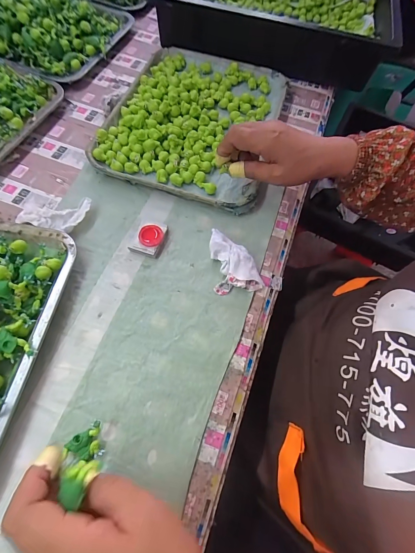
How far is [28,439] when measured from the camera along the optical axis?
0.927 ft

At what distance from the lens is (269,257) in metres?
0.391

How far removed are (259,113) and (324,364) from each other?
429mm

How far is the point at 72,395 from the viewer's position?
30.3 cm

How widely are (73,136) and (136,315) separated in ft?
1.120

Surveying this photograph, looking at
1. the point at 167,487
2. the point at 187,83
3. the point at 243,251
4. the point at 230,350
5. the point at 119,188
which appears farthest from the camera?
the point at 187,83

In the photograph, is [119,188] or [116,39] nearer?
[119,188]

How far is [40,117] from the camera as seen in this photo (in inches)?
18.22

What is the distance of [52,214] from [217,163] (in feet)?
0.768

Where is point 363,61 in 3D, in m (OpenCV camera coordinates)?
(0.297, -0.408, 0.545)

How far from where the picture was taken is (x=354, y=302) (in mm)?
339

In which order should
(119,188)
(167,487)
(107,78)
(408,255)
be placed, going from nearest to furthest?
(167,487) → (119,188) → (107,78) → (408,255)

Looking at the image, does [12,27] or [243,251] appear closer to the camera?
[243,251]

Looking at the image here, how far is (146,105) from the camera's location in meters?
0.468

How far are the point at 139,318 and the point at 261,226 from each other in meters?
0.212

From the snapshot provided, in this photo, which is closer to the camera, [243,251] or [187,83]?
[243,251]

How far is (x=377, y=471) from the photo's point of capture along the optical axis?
21.1 cm

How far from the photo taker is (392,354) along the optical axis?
0.248 meters

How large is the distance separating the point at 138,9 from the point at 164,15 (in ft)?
0.623

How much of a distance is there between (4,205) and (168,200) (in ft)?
0.750

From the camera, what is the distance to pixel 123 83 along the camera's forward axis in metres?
0.559

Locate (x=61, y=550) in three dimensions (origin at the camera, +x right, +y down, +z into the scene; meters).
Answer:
(-0.086, 0.161, 0.168)

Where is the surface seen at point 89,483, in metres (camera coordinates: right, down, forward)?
(-0.085, 0.149, 0.206)
